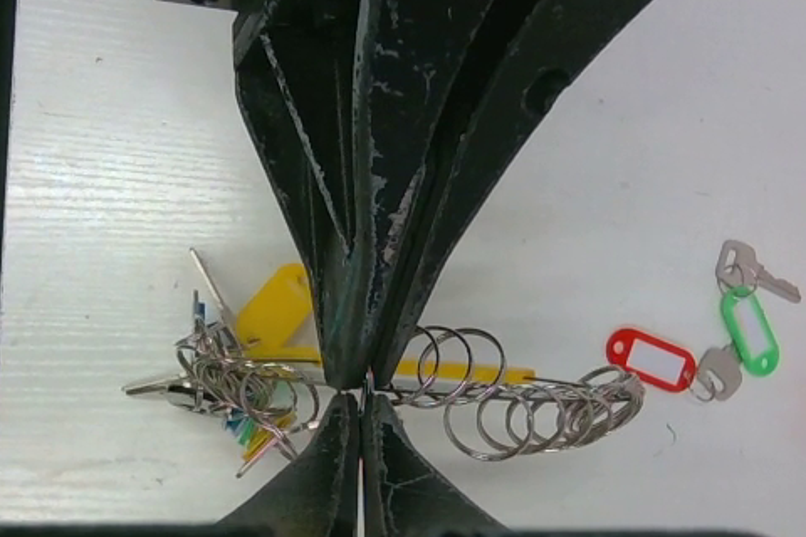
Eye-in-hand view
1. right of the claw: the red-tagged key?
Yes
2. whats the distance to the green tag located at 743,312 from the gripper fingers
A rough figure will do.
261 millimetres
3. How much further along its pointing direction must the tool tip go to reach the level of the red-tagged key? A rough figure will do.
106 millimetres
